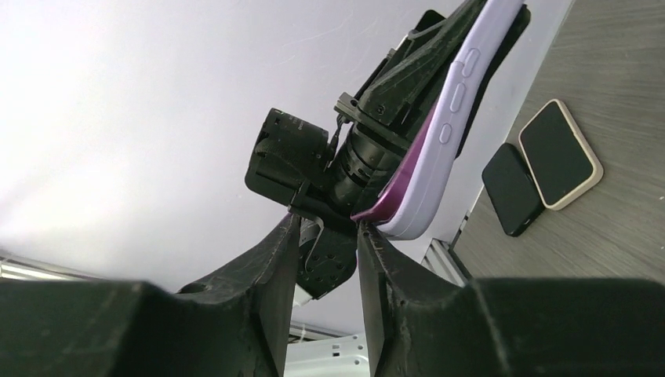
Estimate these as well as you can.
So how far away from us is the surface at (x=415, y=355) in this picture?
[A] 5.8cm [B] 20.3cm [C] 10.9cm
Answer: [A] 5.8cm
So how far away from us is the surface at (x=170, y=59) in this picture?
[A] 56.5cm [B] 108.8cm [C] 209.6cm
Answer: [A] 56.5cm
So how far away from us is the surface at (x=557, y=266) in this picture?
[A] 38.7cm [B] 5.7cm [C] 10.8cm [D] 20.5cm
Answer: [A] 38.7cm
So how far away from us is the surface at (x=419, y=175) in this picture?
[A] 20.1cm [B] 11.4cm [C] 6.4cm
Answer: [B] 11.4cm
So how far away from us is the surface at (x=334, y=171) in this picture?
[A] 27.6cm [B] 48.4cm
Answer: [A] 27.6cm
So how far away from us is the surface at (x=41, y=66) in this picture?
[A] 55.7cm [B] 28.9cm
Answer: [A] 55.7cm
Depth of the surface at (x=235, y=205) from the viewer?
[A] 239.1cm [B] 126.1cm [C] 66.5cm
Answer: [C] 66.5cm
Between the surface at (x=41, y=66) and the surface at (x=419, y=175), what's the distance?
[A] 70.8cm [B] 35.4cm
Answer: [A] 70.8cm
